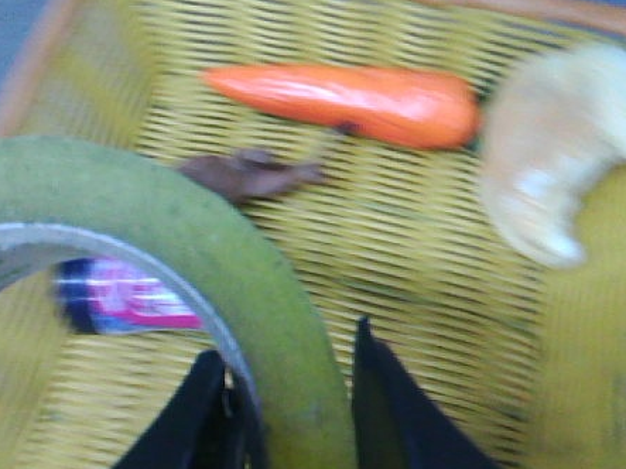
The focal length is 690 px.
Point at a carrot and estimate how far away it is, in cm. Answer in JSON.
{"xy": [417, 109], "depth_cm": 35.0}
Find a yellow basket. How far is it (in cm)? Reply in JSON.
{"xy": [556, 366], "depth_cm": 31.1}
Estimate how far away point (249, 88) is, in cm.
36.3
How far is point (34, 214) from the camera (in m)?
0.095
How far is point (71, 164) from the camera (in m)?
0.098
